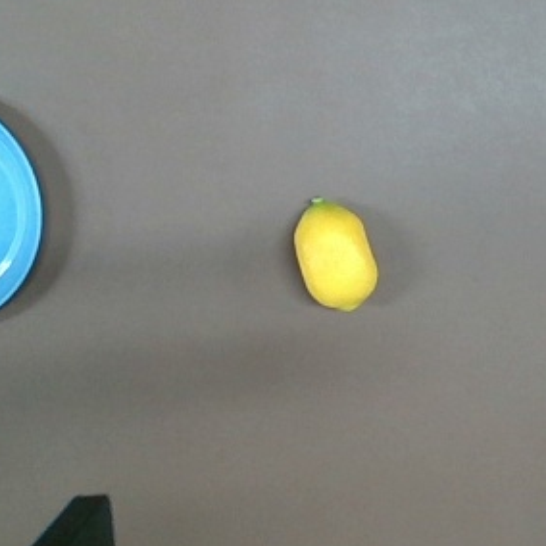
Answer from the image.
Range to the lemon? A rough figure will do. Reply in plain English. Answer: Close to 57 centimeters.
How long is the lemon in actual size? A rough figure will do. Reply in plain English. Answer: close to 9 centimeters
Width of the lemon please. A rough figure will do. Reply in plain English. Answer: Looks like 6 centimeters.
